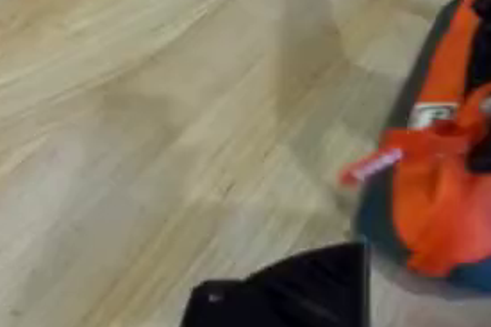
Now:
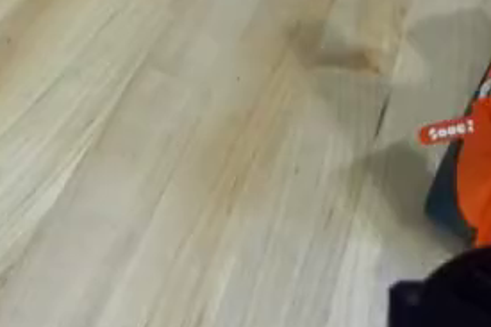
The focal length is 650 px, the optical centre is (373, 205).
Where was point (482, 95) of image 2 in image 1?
moved
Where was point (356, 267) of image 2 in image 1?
hidden
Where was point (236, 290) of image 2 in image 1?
[302, 141]
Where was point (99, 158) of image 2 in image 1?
[214, 20]
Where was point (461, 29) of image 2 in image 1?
out of view
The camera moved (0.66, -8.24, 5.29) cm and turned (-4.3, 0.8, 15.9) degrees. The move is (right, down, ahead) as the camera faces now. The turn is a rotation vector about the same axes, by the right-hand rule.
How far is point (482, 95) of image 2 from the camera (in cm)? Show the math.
Match in image 1: it moved, so can't triangulate
Estimated depth: about 27.5 cm
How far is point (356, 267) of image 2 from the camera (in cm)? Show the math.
Match in image 1: hidden, so can't triangulate
Estimated depth: about 29.2 cm
